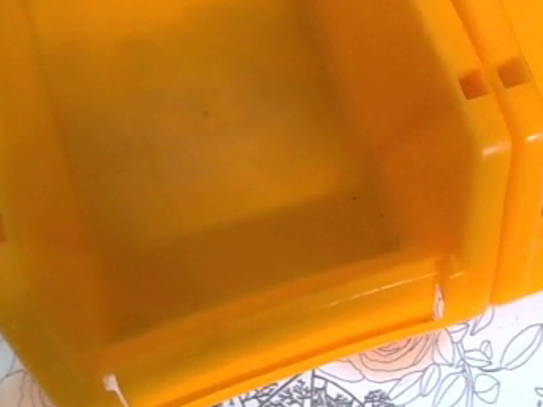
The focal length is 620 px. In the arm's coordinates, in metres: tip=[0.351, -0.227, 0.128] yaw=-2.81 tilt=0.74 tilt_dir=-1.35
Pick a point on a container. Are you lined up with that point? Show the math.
Container: pixel (228, 111)
Spot straight below the gripper: (248, 364)
Offset right in the picture ≈ -0.004 m
Offset up in the picture ≈ 0.084 m
Picture right, in the arm's axes = (cos(yaw), sin(yaw)) = (cos(-2.81), sin(-2.81)) = (-0.946, -0.326)
Picture up, in the arm's axes = (-sin(yaw), cos(yaw)) = (0.326, -0.946)
Move = offset right * picture right + offset up * picture up = -0.004 * (-0.946, -0.326) + 0.084 * (0.326, -0.946) = (0.031, -0.078) m
Target = tip + move = (0.351, -0.227) + (0.031, -0.078) = (0.382, -0.305) m
Distance to move = sqrt(0.031^2 + (-0.078)^2) = 0.084 m
Lined up (within 0.02 m)? 0.084 >= 0.02, so no
